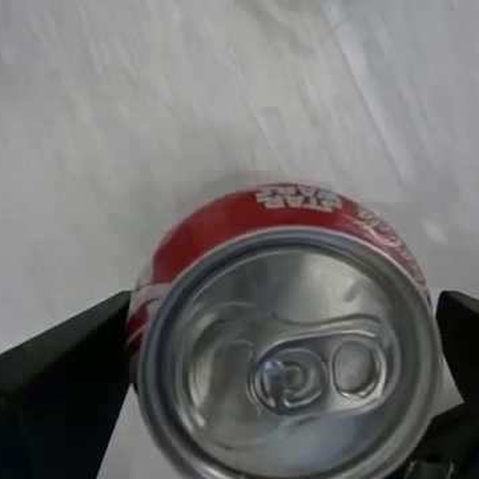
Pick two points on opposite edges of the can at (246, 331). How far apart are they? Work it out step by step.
Physical span ~ 5.9 cm
Endpoints: (127, 331), (437, 331)
Apparent span = 437 - 127 = 310 px
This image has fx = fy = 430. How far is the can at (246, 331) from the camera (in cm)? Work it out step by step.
Depth = focal length * physical span / apparent span = 430 * 5.9 / 310 = 8.2 cm
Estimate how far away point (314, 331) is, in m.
0.078
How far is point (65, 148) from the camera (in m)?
0.190
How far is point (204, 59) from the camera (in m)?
0.185
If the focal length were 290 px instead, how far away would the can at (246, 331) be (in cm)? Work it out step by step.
Depth = focal length * physical span / apparent span = 290 * 5.9 / 310 = 5.5 cm
